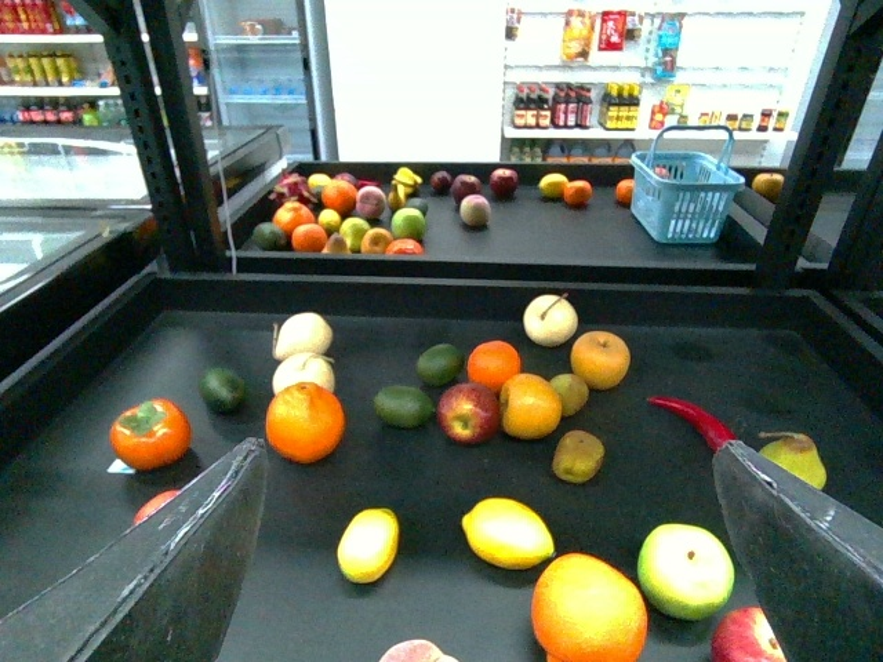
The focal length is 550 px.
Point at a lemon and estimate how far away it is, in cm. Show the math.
Pixel: (507, 531)
Endpoints: (484, 500), (529, 569)
Span in pixels = sqrt((529 - 484)^2 + (569 - 500)^2) = 82 px
True span ≈ 8.1 cm
Distance = focal length * true span / span in pixels = 550 * 8.1 / 82 = 54.3 cm
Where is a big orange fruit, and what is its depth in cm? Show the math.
Pixel: (591, 607)
Endpoints: (531, 607), (646, 607)
Span in pixels = 646 - 531 = 115 px
True span ≈ 9.5 cm
Distance = focal length * true span / span in pixels = 550 * 9.5 / 115 = 45.4 cm
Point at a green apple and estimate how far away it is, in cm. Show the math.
Pixel: (686, 571)
Endpoints: (680, 619), (691, 525)
Span in pixels = sqrt((691 - 680)^2 + (619 - 525)^2) = 95 px
True span ≈ 8.5 cm
Distance = focal length * true span / span in pixels = 550 * 8.5 / 95 = 49.2 cm
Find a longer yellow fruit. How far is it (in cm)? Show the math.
Pixel: (367, 542)
Endpoints: (368, 509), (368, 584)
Span in pixels = 584 - 509 = 75 px
True span ≈ 7.2 cm
Distance = focal length * true span / span in pixels = 550 * 7.2 / 75 = 52.8 cm
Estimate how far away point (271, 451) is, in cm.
71.0
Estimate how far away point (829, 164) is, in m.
0.859
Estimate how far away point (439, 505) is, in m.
0.632
